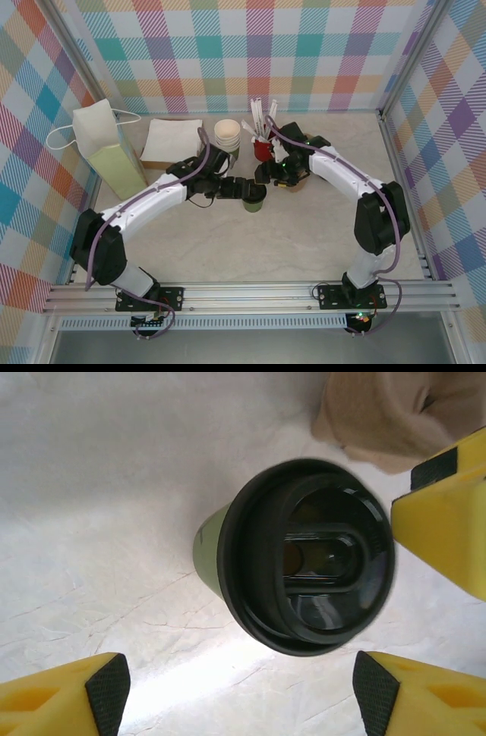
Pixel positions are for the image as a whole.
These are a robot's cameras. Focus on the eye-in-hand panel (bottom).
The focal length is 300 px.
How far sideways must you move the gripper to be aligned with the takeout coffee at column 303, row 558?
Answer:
Maybe 26 millimeters right.
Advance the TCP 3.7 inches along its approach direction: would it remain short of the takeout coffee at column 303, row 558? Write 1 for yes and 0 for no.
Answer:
0
